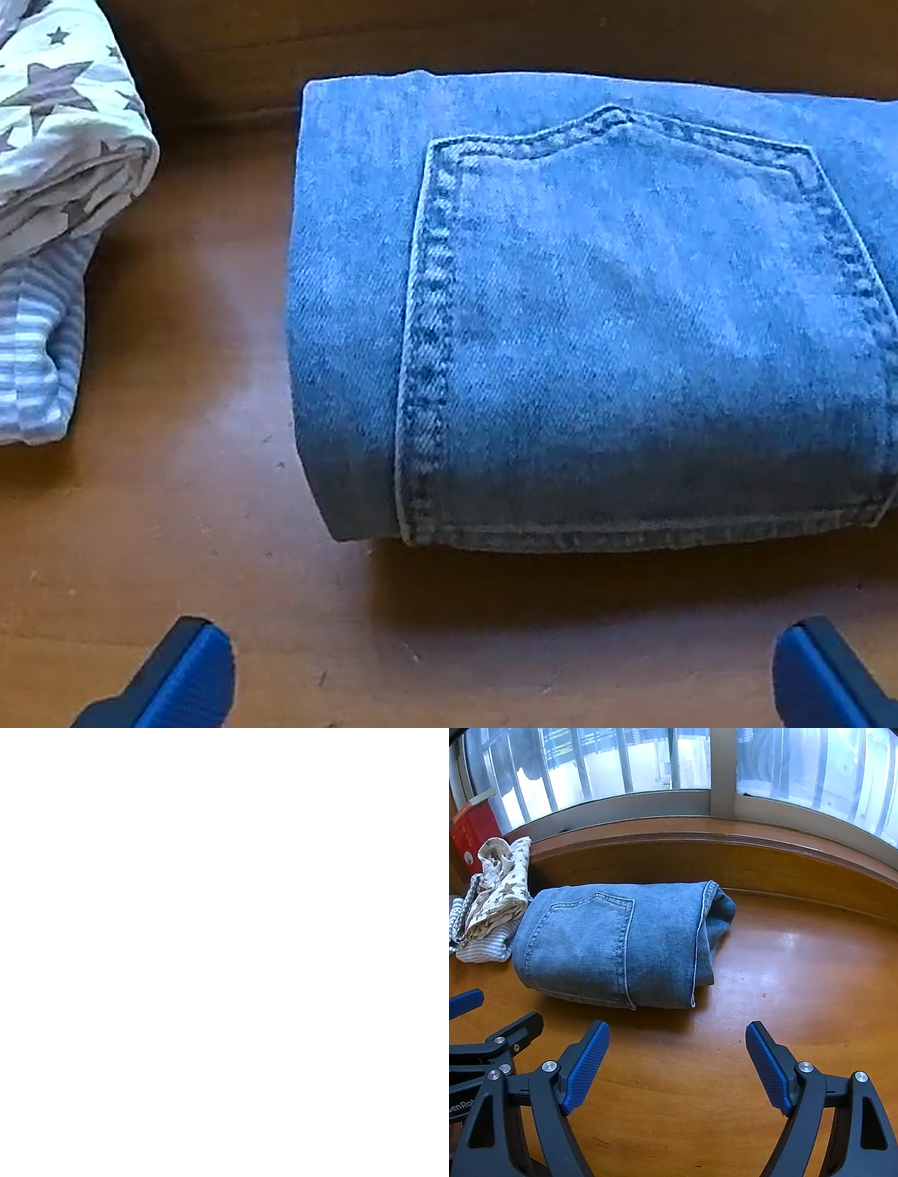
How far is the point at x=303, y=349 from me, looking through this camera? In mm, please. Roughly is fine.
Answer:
145mm
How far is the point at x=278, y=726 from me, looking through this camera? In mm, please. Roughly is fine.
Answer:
165mm
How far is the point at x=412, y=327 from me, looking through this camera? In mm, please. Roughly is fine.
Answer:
147mm
